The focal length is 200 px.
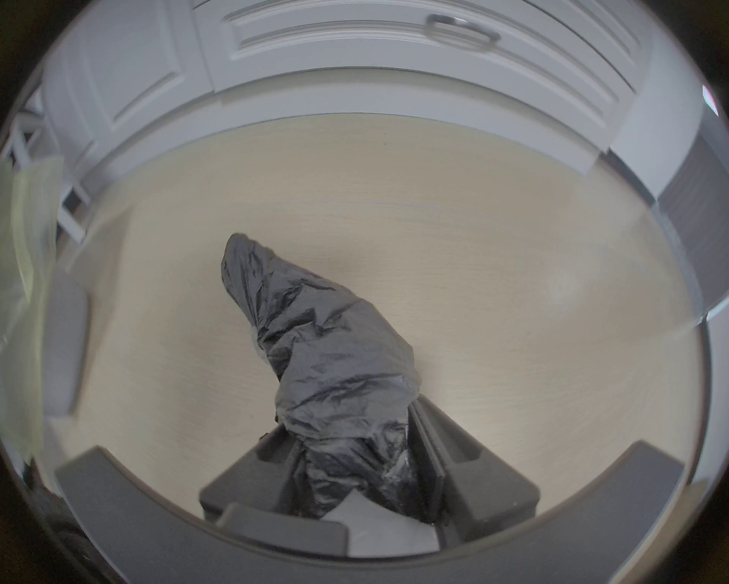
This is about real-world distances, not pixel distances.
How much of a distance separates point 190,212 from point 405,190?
0.210 metres

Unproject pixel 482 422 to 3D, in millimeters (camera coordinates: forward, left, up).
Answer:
(90, -67, -74)

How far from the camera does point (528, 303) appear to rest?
122mm

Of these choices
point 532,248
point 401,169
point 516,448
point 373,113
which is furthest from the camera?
point 373,113

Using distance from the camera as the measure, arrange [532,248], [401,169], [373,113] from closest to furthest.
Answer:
[532,248]
[401,169]
[373,113]

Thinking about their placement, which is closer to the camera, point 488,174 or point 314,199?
point 314,199

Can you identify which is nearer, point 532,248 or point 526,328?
point 526,328

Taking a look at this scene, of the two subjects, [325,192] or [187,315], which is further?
[325,192]

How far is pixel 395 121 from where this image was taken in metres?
0.248

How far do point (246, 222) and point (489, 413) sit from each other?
0.712 ft

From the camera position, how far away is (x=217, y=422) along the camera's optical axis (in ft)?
0.268

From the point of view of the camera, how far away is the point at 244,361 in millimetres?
100

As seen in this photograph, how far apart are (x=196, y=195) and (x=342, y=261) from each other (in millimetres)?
187

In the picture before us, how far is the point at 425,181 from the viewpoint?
173 millimetres

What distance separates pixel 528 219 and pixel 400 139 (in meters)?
0.183

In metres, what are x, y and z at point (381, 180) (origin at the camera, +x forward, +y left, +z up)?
(0.169, -0.016, 0.106)

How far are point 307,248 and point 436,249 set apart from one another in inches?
3.76

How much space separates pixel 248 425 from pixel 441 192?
229 mm

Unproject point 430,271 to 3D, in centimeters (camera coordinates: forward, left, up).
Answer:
(14.0, -4.8, 1.6)

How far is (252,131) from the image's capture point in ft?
0.749

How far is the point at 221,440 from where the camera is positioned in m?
0.077

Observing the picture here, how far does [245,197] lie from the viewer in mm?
153

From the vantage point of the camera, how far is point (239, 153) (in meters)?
0.195
